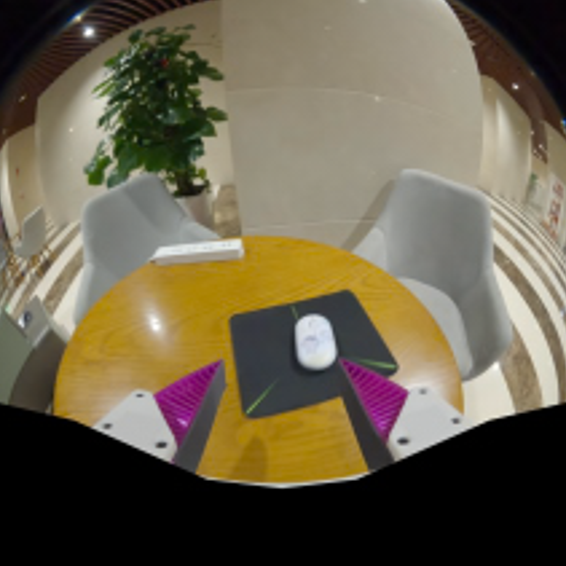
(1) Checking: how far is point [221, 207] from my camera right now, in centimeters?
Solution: 270.4
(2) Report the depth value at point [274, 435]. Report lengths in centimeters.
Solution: 26.7
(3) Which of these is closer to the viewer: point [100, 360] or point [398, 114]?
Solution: point [100, 360]
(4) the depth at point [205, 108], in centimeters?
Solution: 120.5
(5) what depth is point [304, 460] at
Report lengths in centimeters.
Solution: 23.8
